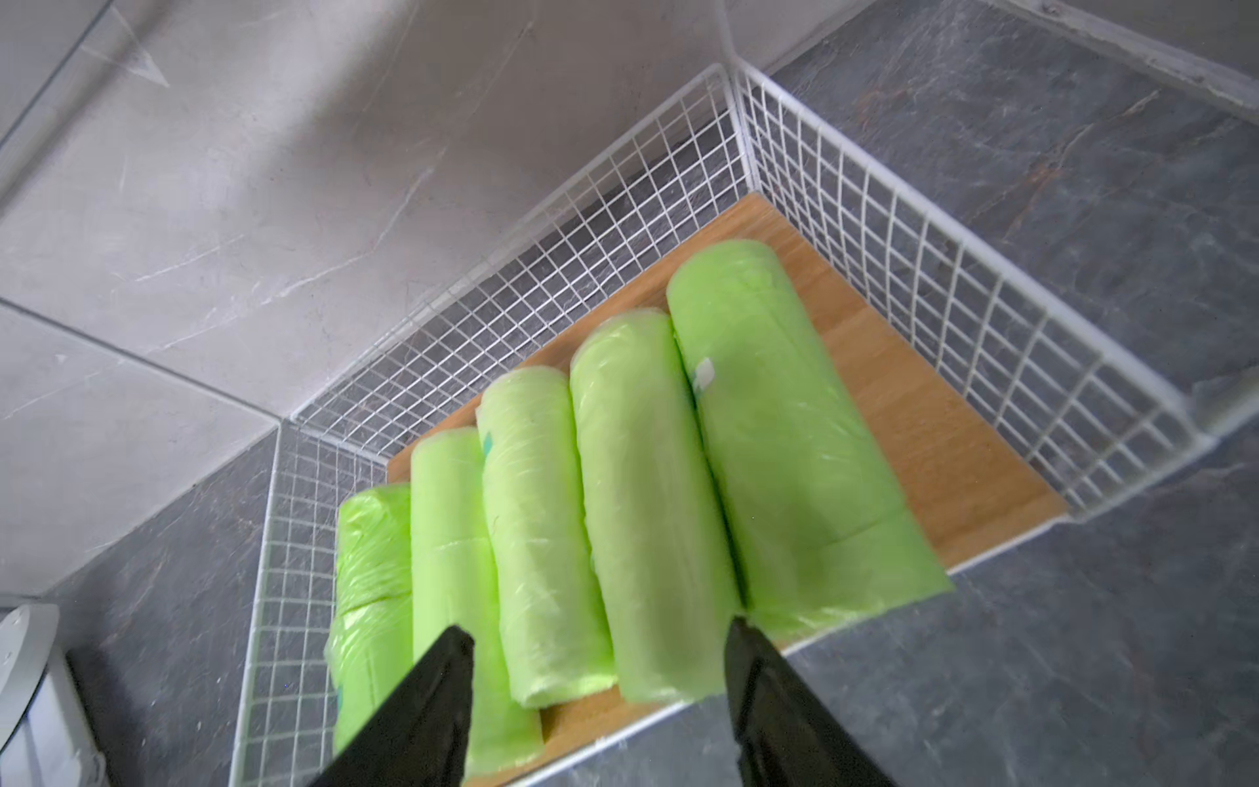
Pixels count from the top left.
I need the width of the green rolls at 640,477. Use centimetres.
Best guess: 4.9 centimetres.
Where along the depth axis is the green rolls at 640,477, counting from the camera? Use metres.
Looks like 0.156 metres.
